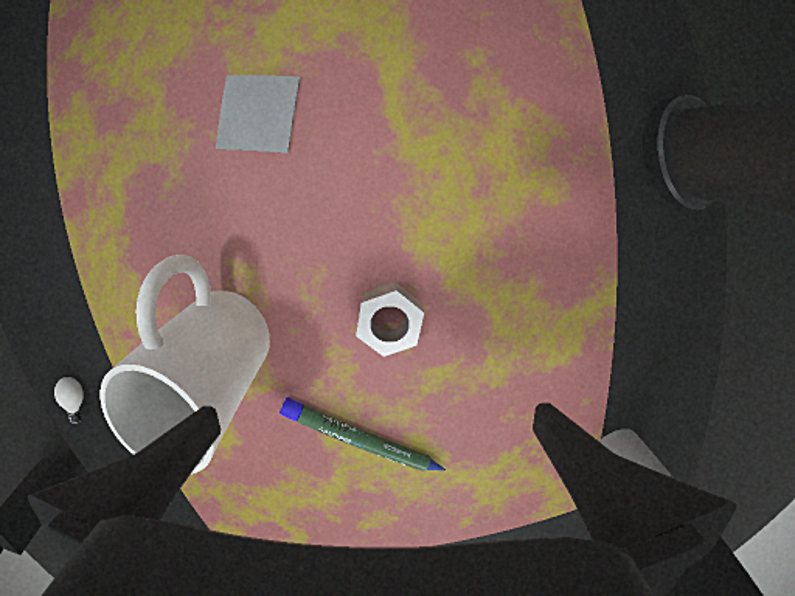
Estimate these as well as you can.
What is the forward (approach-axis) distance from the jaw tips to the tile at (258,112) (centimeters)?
Estimated 11.6 cm.

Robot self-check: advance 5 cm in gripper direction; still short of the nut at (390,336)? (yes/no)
yes

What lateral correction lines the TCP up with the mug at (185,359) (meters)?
Around 0.090 m to the left.

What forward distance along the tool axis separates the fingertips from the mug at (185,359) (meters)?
Around 0.040 m forward.

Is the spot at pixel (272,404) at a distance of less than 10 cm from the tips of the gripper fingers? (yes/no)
no

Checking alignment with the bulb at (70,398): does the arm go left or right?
The bulb at (70,398)? left.

